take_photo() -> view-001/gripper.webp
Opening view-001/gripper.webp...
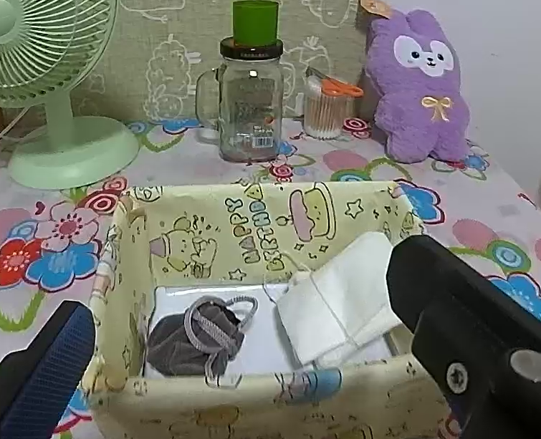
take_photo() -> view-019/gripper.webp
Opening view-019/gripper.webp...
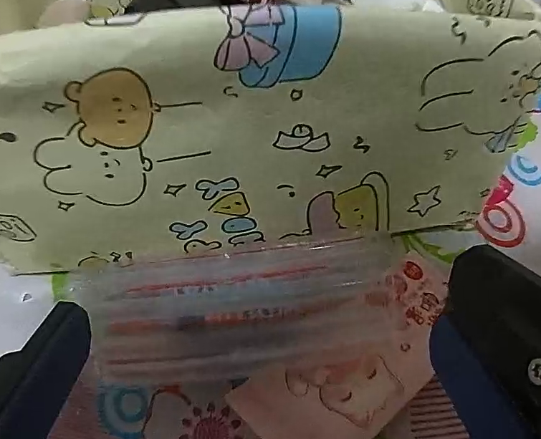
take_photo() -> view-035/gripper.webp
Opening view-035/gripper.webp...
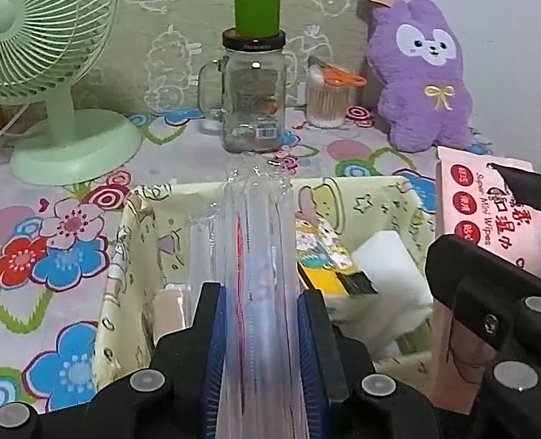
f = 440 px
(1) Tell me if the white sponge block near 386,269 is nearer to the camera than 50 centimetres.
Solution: Yes
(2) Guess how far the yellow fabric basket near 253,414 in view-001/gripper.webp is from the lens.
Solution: 18.5 centimetres
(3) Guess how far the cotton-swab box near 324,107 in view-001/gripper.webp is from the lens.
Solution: 56.1 centimetres
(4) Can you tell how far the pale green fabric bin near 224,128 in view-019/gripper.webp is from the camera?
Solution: 10.9 centimetres
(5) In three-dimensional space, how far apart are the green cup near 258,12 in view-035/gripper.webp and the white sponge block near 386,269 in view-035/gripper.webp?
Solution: 30.9 centimetres
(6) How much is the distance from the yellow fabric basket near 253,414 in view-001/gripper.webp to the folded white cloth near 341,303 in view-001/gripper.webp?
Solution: 10.8 centimetres
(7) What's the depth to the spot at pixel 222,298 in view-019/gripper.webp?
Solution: 14.6 centimetres
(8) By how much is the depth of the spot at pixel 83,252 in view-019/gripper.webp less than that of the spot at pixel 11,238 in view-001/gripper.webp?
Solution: 24.8 centimetres
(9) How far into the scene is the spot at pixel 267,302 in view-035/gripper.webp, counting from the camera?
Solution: 11.9 centimetres
